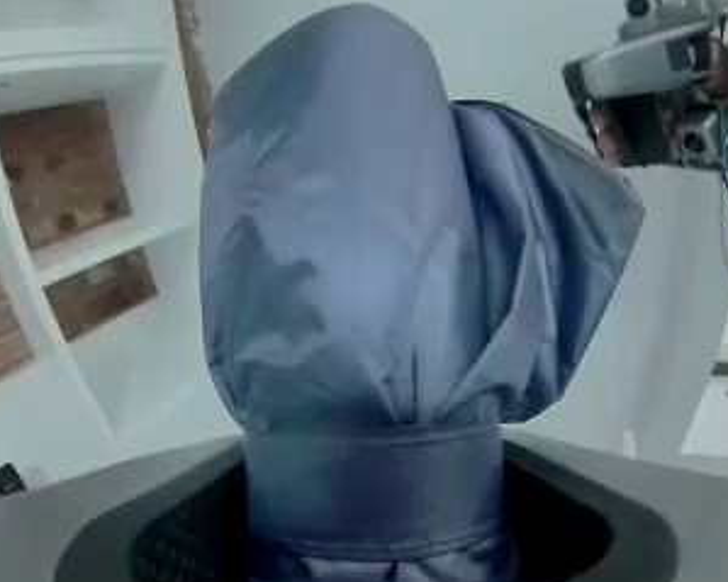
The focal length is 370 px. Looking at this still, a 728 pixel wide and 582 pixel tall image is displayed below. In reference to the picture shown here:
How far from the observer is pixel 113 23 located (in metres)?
0.457

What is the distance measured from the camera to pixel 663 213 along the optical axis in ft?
1.824

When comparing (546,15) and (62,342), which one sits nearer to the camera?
(62,342)

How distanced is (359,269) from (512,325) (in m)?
0.042

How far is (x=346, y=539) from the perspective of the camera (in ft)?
0.261

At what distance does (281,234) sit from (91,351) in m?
0.733

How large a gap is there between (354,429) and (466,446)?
1.08 inches

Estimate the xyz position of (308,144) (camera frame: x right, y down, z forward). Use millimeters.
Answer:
(-14, -36, 86)

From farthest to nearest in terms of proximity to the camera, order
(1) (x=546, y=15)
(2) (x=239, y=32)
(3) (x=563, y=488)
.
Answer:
(2) (x=239, y=32) → (1) (x=546, y=15) → (3) (x=563, y=488)

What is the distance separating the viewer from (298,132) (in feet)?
0.284

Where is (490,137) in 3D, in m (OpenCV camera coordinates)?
(0.037, -0.044, 0.098)

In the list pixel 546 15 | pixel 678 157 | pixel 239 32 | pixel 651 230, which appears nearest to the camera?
pixel 678 157

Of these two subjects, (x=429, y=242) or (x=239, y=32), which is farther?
(x=239, y=32)

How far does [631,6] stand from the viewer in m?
0.189

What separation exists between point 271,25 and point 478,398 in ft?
2.973

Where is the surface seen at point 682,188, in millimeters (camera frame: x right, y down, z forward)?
(572, -174, 520)

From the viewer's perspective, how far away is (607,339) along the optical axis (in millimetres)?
706

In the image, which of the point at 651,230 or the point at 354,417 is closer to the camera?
the point at 354,417

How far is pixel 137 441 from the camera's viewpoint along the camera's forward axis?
461mm

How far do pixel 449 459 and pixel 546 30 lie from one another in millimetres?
690

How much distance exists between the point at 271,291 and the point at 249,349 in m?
0.016

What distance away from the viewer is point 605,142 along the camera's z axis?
23.1 centimetres

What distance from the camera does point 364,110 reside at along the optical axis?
0.282 feet
